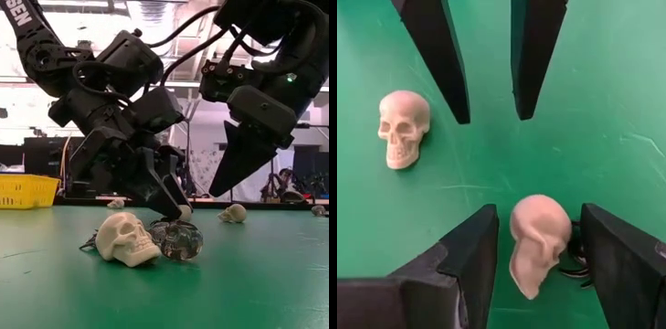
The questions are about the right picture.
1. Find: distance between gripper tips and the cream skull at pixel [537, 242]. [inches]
0.4 inches.
